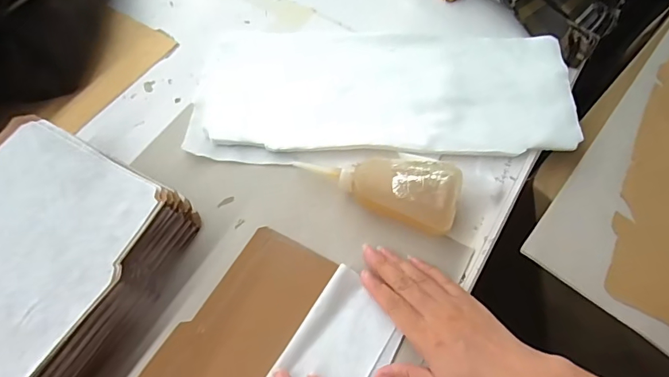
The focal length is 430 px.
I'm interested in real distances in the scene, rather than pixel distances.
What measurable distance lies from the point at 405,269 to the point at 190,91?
32.9cm

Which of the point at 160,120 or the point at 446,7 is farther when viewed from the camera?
the point at 446,7

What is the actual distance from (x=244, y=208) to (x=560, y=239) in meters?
0.335

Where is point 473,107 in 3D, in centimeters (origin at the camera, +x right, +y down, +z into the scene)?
(16.0, -9.3, 49.0)

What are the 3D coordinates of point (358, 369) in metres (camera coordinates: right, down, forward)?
(0.021, 0.158, 0.381)

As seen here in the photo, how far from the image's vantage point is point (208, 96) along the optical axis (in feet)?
1.700

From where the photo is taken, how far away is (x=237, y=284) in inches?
16.71

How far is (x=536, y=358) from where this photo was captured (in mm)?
339

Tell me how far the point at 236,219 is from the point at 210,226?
0.027 metres

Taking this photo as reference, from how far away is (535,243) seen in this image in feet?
1.495

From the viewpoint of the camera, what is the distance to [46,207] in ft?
1.273

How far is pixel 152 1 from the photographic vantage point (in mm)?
601

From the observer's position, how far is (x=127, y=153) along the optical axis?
0.482m

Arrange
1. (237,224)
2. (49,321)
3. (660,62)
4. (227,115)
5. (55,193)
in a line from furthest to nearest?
(660,62), (227,115), (237,224), (55,193), (49,321)

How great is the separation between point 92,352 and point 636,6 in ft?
3.996

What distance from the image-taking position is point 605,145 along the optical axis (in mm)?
499

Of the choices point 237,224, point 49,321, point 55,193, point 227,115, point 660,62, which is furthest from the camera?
point 660,62

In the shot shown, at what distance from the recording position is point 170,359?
395 millimetres

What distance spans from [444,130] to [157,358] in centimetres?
36.3

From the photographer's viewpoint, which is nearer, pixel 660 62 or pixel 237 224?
pixel 237 224

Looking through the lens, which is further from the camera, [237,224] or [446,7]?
[446,7]

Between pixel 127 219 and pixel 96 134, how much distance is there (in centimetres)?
16.6

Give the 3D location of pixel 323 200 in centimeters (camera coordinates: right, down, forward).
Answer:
(-1.1, 1.2, 44.8)
